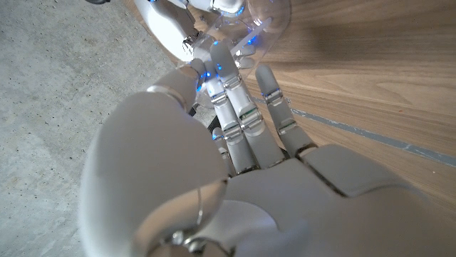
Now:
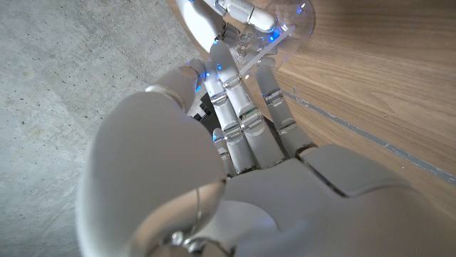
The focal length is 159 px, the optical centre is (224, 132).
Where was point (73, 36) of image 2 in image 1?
[58, 76]
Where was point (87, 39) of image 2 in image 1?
[73, 78]
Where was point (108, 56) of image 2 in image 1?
[95, 93]
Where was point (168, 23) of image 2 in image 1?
[156, 57]
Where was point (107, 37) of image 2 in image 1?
[94, 75]
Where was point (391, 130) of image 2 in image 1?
[411, 127]
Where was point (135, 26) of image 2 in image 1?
[123, 62]
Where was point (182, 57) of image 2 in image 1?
hidden
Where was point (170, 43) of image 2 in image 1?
[159, 76]
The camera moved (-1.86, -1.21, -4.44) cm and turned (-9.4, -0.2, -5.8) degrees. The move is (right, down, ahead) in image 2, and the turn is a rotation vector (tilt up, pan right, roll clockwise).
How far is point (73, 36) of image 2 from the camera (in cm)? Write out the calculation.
Same point in image 1: (58, 76)
Lens distortion: small, but non-square pixels can throw off triangulation
Depth ≈ 54.7 cm
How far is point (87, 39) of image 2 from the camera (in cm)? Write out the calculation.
Same point in image 1: (73, 78)
Lens distortion: small, but non-square pixels can throw off triangulation
Depth ≈ 57.1 cm
